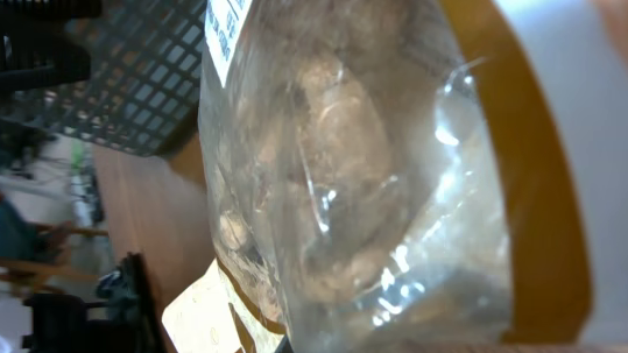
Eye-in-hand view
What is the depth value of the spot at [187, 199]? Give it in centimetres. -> 61.2 centimetres
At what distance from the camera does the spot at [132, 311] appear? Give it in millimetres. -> 523 millimetres
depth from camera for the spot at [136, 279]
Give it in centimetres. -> 58.4 centimetres
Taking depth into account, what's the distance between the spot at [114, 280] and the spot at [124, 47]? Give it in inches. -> 13.7 inches
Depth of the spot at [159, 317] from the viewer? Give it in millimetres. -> 550 millimetres
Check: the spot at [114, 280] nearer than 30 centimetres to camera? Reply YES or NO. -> NO
